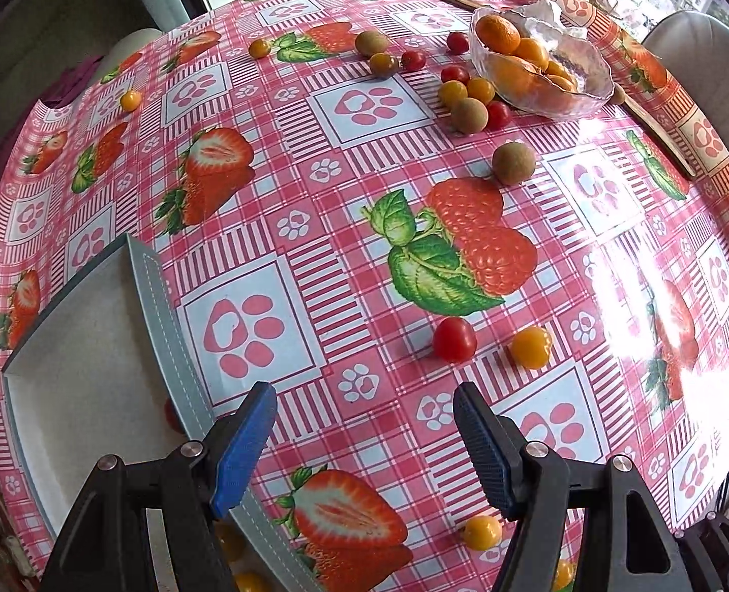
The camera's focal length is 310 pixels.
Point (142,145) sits 209 mm from the camera.
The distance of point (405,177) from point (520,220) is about 74 mm.
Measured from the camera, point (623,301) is 151 mm away.
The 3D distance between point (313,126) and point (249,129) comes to 50 mm.
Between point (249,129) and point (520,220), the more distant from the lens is point (249,129).
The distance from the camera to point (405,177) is 178 mm.
